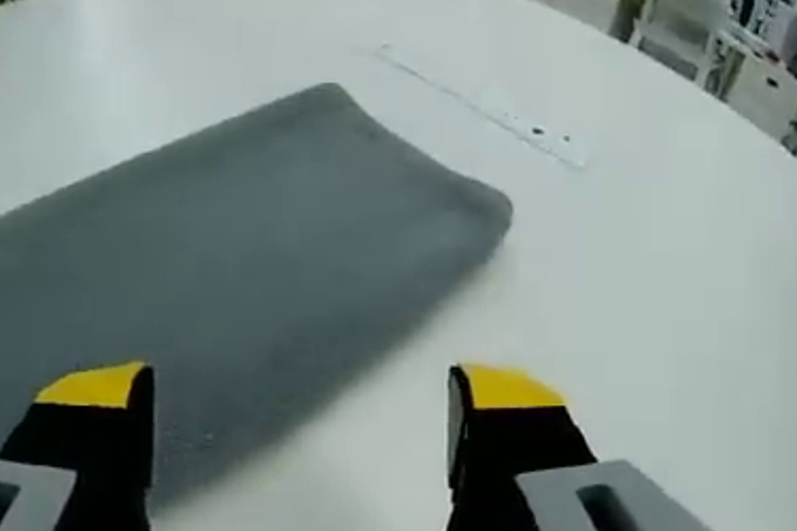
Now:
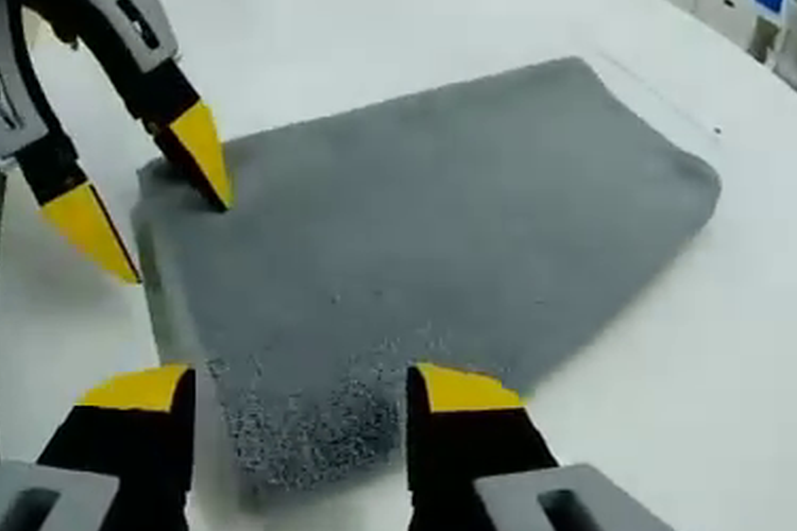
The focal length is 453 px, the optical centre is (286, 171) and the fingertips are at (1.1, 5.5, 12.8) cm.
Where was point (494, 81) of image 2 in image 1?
[240, 123]
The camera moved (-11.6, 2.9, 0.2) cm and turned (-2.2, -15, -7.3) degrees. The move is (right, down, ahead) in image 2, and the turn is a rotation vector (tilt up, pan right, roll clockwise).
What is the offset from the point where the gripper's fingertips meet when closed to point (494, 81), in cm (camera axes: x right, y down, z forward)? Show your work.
In image 1: (240, 123)
Lens distortion: too large to triangulate
Depth by eye ~ 31.5 cm
Right of the camera ~ 15.8 cm
Down from the camera ~ -6.9 cm
Offset = (right, down, depth) - fingertips = (15.8, -6.9, 31.5) - (1.1, 5.5, 12.8) = (14.7, -12.4, 18.7) cm
Would closing now pinch that exact spot? no
